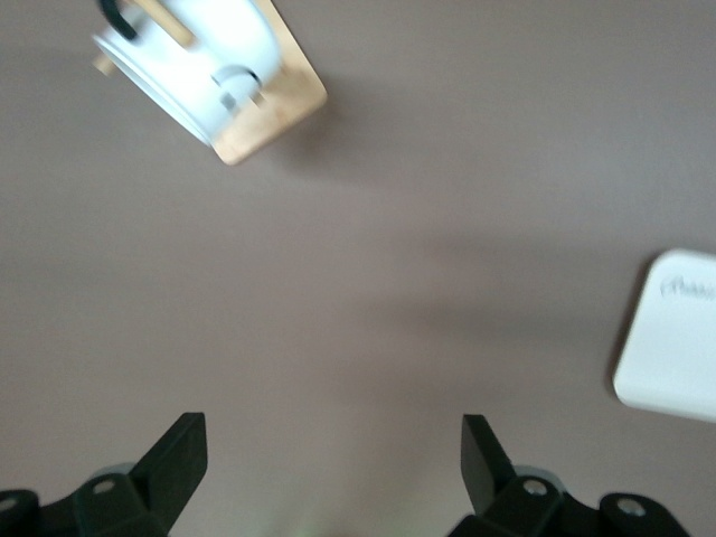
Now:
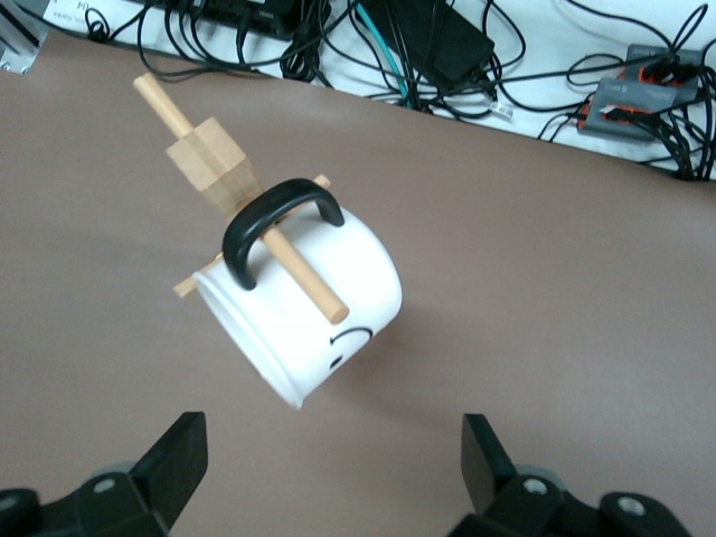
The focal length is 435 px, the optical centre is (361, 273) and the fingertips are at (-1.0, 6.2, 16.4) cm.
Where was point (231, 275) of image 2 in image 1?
[118, 33]
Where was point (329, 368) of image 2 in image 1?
[226, 108]
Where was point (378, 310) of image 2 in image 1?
[253, 52]
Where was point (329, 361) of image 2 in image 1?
[217, 99]
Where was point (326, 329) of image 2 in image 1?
[189, 60]
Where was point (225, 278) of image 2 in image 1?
[117, 37]
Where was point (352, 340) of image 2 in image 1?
[239, 83]
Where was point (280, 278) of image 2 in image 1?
[155, 28]
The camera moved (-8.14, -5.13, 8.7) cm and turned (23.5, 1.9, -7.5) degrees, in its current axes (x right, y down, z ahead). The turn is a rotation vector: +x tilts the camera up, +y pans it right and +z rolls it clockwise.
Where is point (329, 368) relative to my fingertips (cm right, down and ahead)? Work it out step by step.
Same point in image 1: (226, 108)
Lens distortion: small
Without the rotation = (226, 108) rotated by (-23.5, -1.9, 7.5) degrees = (230, 277)
Parallax in x = 230 − 329 = -99 px
Pixels from centre = 230 − 361 = -131 px
Depth = (focal length × move right − pixels from centre × move ahead) ÷ parallax = (435 × (-8.14) − (-131) × 8.7) ÷ (-99) = (-3540.9 − (-1139.7)) ÷ (-99) = -2401.2 ÷ (-99) = 24.3 cm
Right of the camera = (x − centre x) × depth ÷ focal length = (329 − 361) × 24.3 ÷ 435 = -1.8 cm
Down from the camera = (y − centre y) × depth ÷ focal length = (368 − 273) × 24.3 ÷ 435 = 5.3 cm
From the fingertips = (right, down, depth) − fingertips = (-1.8, 5.3, 24.3) − (-1.0, 6.2, 16.4) = (-0.8, -0.9, 7.9) cm
Would the fingertips close on that exact spot? no
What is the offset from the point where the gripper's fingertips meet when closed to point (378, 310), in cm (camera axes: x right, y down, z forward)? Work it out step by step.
Same point in image 1: (253, 52)
Lens distortion: small
Without the rotation = (253, 52) rotated by (-23.5, -1.9, 7.5) degrees = (266, 234)
Parallax in x = 266 − 378 = -112 px
Pixels from centre = 266 − 361 = -95 px
Depth = (focal length × move right − pixels from centre × move ahead) ÷ parallax = (435 × (-8.14) − (-95) × 8.7) ÷ (-112) = (-3540.9 − (-826.5)) ÷ (-112) = -2714.4 ÷ (-112) = 24.2 cm
Right of the camera = (x − centre x) × depth ÷ focal length = (378 − 361) × 24.2 ÷ 435 = 0.9 cm
Down from the camera = (y − centre y) × depth ÷ focal length = (310 − 273) × 24.2 ÷ 435 = 2.1 cm
From the fingertips = (right, down, depth) − fingertips = (0.9, 2.1, 24.2) − (-1.0, 6.2, 16.4) = (1.9, -4.1, 7.8) cm
Would the fingertips close on that exact spot? no
